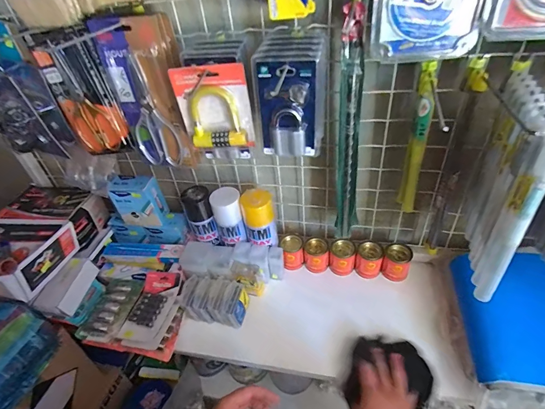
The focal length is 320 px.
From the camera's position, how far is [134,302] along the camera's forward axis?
26.51 inches

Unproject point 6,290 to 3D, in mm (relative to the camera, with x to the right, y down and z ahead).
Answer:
(-472, 152, 568)

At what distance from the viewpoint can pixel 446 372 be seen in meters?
0.56

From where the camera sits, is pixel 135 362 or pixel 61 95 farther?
pixel 135 362

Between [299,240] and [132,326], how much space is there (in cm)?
39.1

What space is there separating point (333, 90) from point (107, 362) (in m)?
0.78

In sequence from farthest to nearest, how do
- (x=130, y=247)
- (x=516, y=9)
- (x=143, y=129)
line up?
(x=130, y=247) > (x=143, y=129) > (x=516, y=9)

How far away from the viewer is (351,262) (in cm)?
70.9

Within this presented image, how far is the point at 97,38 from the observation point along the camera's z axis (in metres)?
0.51

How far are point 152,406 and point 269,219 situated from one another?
534 mm

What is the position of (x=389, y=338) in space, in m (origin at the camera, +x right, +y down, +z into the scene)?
(0.221, 0.254, 0.604)

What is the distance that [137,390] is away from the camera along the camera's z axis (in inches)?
31.63

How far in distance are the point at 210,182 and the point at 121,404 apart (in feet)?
1.96

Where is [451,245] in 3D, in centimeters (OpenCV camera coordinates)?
(39.5, 9.0, 70.6)

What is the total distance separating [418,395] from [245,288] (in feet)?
1.21

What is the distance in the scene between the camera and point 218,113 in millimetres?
496

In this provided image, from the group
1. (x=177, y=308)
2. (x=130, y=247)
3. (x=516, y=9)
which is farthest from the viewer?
(x=130, y=247)

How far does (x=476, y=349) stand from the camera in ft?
1.75

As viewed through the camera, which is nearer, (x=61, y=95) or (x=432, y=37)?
(x=432, y=37)

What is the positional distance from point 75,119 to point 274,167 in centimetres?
40.6

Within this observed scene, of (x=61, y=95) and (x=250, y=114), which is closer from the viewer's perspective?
(x=250, y=114)

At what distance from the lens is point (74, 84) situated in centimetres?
59.6

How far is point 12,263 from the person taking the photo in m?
0.54
